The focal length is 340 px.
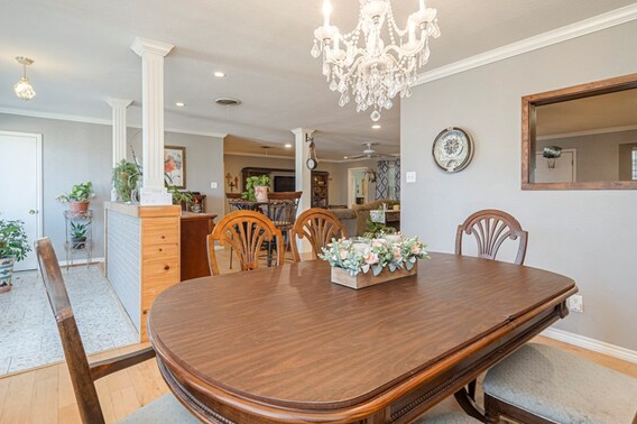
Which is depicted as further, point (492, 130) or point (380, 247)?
point (492, 130)

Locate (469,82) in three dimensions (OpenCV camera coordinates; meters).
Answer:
(1.39, -1.19, 3.20)

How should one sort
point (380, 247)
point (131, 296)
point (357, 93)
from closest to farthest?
point (380, 247)
point (357, 93)
point (131, 296)

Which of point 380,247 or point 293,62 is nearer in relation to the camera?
point 380,247

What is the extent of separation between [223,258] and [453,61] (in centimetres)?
456

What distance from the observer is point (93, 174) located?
5.54m

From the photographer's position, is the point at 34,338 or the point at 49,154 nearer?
the point at 34,338

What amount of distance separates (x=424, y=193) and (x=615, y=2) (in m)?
1.91

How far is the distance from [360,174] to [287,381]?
1140 cm

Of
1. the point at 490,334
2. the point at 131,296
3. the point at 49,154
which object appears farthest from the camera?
the point at 49,154

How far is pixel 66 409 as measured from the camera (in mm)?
1753

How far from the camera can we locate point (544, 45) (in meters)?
2.71

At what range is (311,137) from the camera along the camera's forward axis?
646 centimetres

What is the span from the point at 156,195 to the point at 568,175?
706 cm

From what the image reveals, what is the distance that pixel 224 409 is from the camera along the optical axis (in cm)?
68

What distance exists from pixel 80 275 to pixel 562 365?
5.44 metres

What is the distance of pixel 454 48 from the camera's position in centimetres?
294

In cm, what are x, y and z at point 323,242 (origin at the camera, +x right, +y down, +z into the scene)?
(3, 20, 215)

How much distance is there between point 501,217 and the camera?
207cm

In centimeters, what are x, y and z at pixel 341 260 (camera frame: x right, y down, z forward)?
(9, 19, 135)

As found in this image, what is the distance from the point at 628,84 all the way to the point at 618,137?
15.0 ft

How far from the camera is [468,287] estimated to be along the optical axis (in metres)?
1.35

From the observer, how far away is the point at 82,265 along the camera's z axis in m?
5.38
